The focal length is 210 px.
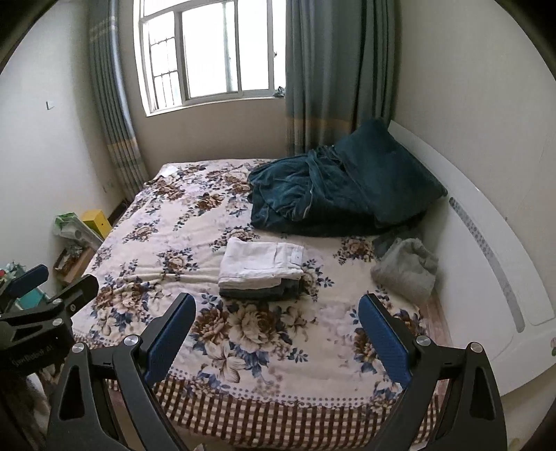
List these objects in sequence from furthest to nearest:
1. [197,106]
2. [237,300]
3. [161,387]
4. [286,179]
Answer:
[197,106] → [286,179] → [237,300] → [161,387]

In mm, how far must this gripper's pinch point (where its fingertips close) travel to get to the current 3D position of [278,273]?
606

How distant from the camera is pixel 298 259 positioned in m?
0.788

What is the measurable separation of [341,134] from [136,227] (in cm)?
164.6

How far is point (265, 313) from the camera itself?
0.732 m

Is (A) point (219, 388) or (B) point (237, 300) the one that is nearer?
(A) point (219, 388)

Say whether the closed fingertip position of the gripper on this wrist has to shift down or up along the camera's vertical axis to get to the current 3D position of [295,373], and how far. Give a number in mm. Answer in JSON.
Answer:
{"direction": "down", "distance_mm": 404}

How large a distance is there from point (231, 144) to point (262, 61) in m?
0.846

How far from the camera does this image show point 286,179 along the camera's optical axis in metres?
1.137

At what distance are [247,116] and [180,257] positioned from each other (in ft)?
4.329

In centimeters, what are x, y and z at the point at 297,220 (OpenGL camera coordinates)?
(9.4, 6.8, -97.4)

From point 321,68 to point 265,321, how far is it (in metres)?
1.702

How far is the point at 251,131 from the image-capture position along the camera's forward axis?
1.690 metres

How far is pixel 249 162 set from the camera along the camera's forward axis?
155.3 centimetres

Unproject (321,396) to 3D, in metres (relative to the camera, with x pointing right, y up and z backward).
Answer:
(0.141, -0.507, -0.516)

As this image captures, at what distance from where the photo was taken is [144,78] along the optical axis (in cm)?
146.2

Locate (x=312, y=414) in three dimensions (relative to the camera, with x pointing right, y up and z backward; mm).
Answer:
(111, -550, -473)

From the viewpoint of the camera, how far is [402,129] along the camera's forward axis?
1195 millimetres

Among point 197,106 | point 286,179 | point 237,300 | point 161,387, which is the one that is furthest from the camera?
point 197,106

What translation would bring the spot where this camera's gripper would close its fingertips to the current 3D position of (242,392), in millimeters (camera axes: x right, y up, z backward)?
(-108, -456, -397)

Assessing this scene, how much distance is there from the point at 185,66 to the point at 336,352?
2.463m

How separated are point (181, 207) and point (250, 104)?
104.1cm

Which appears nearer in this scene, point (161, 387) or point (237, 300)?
point (161, 387)

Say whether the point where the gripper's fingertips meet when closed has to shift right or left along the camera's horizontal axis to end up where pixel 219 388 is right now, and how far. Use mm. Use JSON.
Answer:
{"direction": "left", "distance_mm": 181}

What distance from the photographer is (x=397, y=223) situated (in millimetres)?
908

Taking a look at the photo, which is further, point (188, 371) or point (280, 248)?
point (280, 248)

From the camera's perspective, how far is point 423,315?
69.3 cm
